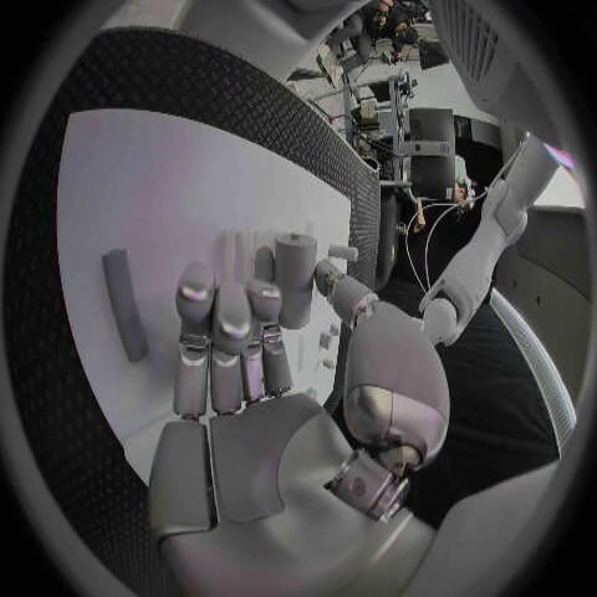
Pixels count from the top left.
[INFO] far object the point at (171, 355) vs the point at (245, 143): The point at (245, 143)
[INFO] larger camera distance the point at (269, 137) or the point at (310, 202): The point at (310, 202)
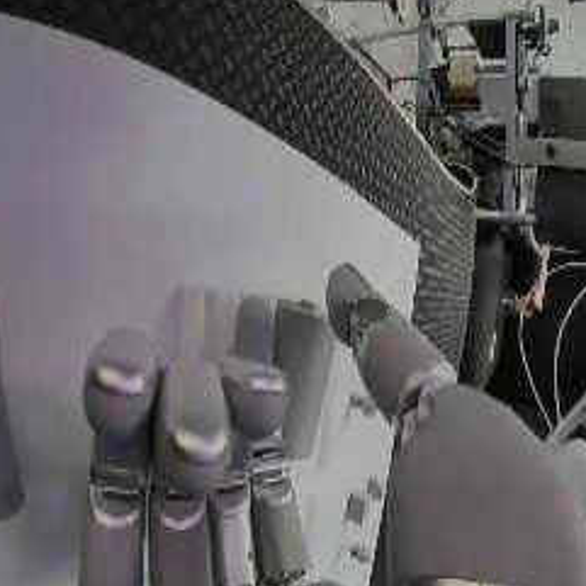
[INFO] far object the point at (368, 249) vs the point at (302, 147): The point at (368, 249)
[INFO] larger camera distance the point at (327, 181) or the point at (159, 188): The point at (327, 181)
